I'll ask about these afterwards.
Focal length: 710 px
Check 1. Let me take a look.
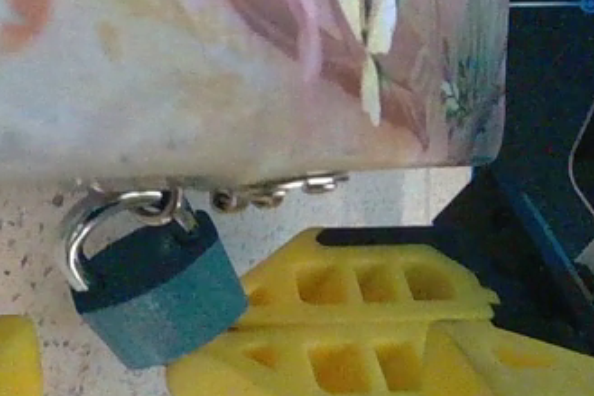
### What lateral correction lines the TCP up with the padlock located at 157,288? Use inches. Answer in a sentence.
Centering the tool tip on the padlock located at 157,288 calls for a sideways translation of 0.5 inches to the left.

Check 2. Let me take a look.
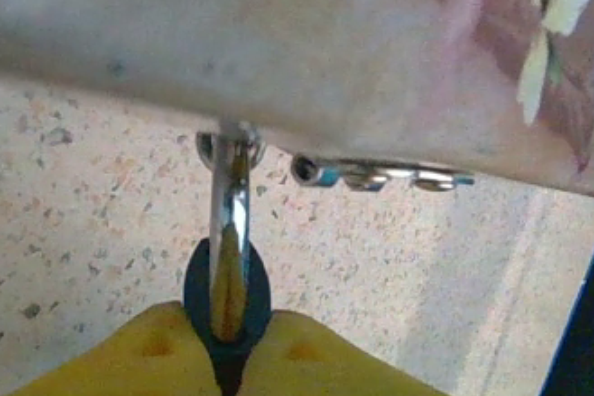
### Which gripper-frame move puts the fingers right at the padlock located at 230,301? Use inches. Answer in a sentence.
To land the fingertips on the padlock located at 230,301, translate the gripper 0.0 inches to the right, 0.5 inches up and 0.1 inches back.

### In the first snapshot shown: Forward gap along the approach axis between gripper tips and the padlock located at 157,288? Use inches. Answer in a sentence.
The forward offset of the padlock located at 157,288 from the gripper's fingertips along the gripper's pointing direction is 0.7 inches.

